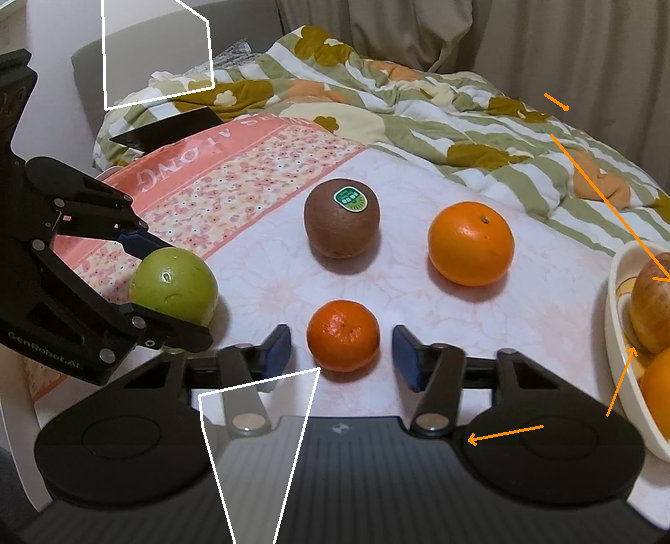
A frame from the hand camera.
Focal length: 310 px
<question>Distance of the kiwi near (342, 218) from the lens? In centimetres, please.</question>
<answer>19.4</answer>
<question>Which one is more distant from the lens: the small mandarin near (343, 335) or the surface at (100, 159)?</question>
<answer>surface at (100, 159)</answer>
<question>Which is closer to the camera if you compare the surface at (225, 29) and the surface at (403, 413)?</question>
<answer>surface at (403, 413)</answer>
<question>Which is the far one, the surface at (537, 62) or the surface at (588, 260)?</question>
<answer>surface at (537, 62)</answer>
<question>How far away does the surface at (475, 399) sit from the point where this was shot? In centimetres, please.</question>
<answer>14.0</answer>
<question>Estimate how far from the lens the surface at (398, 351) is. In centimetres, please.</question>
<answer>13.0</answer>
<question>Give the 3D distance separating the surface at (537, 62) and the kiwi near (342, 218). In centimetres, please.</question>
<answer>131.2</answer>
